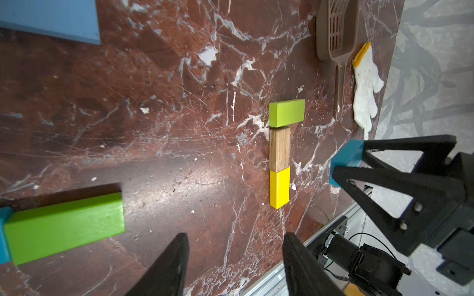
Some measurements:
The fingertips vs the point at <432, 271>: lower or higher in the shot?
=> In the shot, the fingertips appear higher than the point at <432, 271>.
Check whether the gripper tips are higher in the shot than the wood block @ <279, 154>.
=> No.
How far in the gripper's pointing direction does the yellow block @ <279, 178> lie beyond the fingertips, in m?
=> About 0.140 m along the axis.
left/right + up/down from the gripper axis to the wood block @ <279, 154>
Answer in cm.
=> It's 6.2 cm right and 2.8 cm down.
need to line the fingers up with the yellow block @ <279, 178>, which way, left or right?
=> Right, judging by the image.
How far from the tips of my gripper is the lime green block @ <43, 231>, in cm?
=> It measures 12.9 cm.
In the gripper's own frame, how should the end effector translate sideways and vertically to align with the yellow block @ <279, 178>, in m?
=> It's 0.065 m right and 0.063 m down.
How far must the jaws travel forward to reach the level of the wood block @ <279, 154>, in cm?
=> 14.5 cm ahead.
